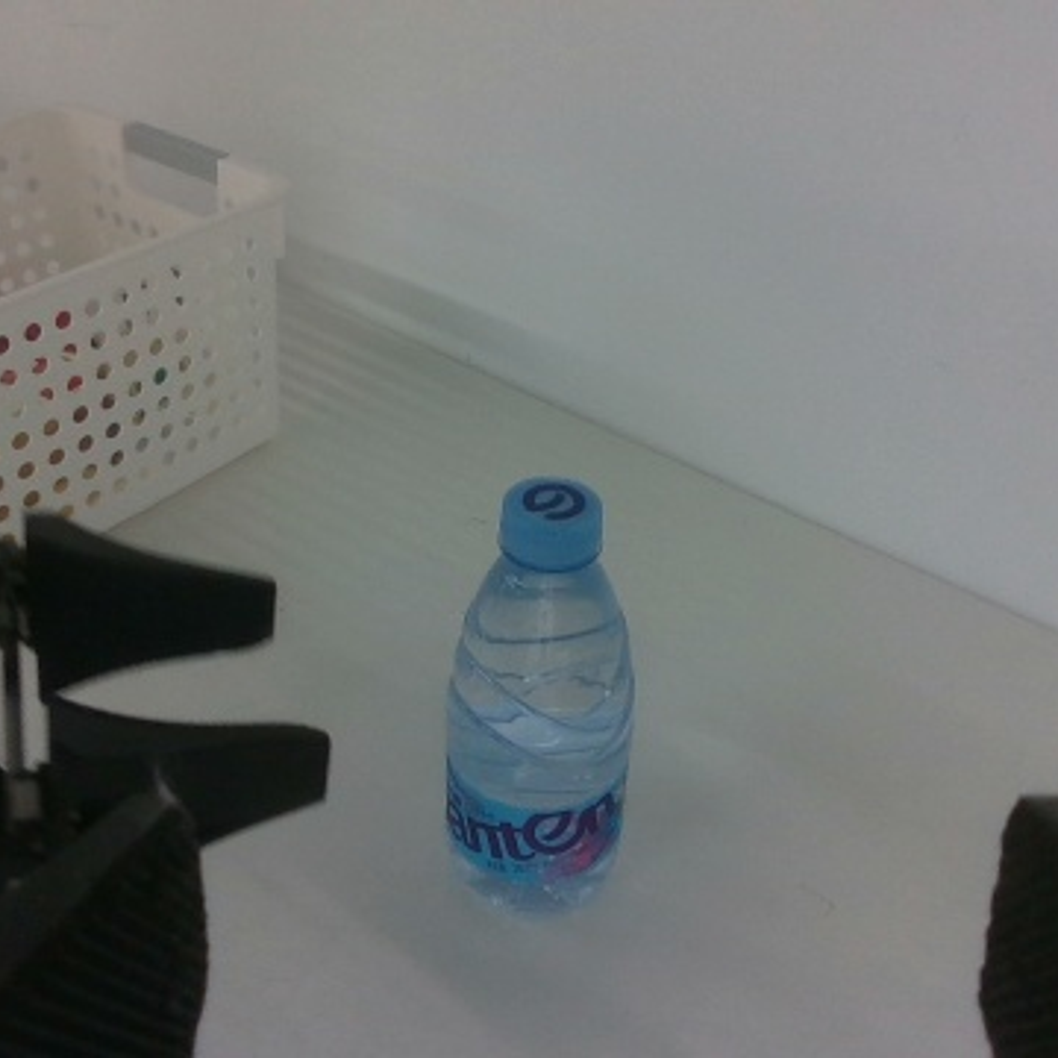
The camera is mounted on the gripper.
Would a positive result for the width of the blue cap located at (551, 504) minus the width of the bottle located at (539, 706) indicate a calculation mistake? yes
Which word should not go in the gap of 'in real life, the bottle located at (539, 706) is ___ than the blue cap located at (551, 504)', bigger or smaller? smaller
